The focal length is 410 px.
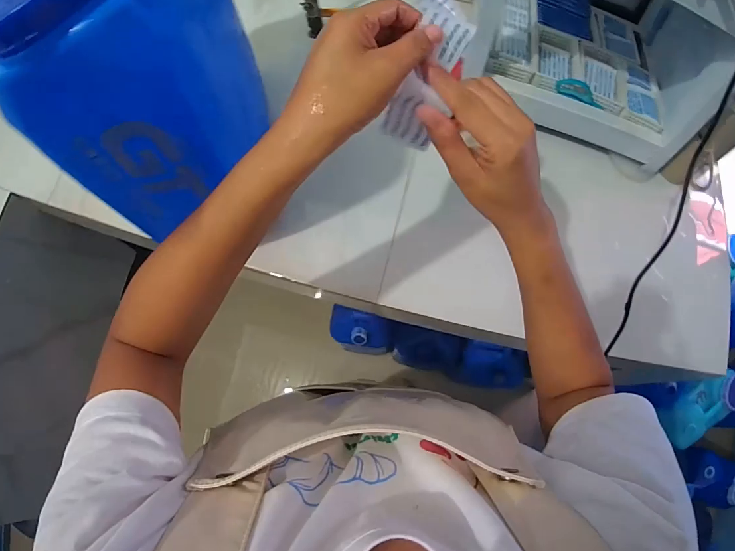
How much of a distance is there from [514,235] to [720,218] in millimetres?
606

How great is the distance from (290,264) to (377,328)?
1.652 ft

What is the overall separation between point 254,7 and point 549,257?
698 mm

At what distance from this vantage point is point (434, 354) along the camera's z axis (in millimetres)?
1021

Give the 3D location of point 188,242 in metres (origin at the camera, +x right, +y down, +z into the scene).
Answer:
(-0.115, -0.020, 0.245)

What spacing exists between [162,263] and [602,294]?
532mm

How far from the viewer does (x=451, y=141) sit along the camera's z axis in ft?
0.799

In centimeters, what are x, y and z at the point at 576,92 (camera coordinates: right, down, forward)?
(30.2, -25.2, 48.6)

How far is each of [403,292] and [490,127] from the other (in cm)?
30.6

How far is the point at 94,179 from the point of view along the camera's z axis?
28.7 cm

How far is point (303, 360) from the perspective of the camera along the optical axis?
6.574 ft

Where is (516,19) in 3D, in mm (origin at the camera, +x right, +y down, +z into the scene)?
(244, -401, 527)

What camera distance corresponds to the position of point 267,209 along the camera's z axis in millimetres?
237

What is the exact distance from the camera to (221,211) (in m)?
0.236

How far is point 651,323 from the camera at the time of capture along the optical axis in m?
0.488

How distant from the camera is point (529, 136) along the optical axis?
9.36 inches

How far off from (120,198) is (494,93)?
0.325m

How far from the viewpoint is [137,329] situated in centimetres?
25.7
